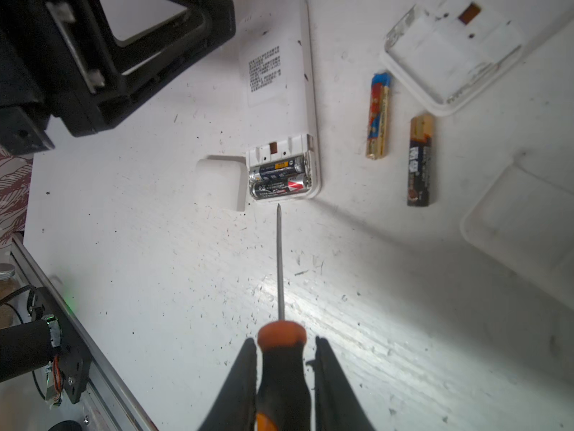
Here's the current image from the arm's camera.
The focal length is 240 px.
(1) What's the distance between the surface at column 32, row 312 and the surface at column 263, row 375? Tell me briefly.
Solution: About 51.9 centimetres.
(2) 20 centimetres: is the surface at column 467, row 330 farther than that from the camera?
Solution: Nope.
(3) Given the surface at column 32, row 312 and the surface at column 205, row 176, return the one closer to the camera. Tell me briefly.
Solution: The surface at column 205, row 176, I think.
